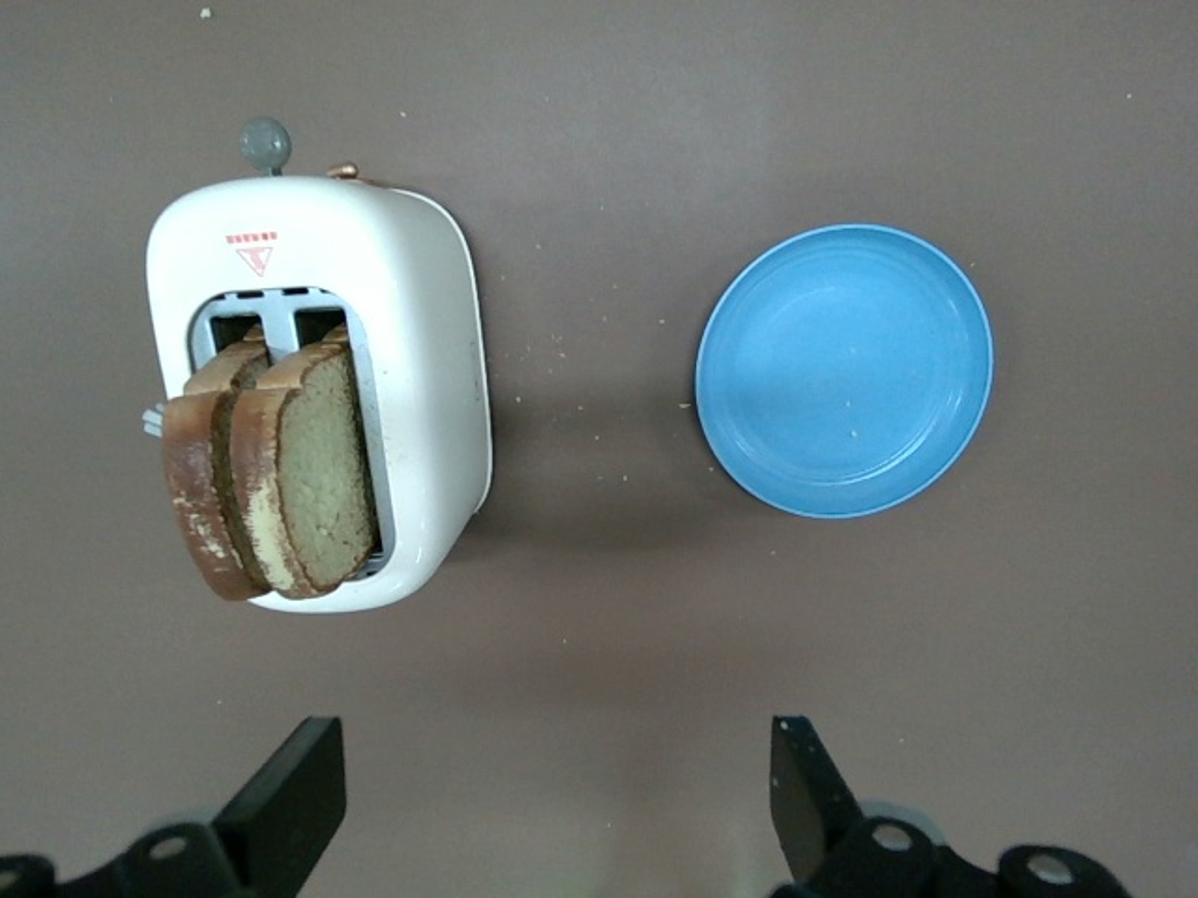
Q: Of the grey knob and the blue plate, which sits deeper in the scene?
A: The blue plate
Q: Does the grey knob have a width larger than 10 mm? Reply YES or NO.
A: YES
Q: Any idea how wide the blue plate is? Give it in millimetres.
A: Around 198 mm
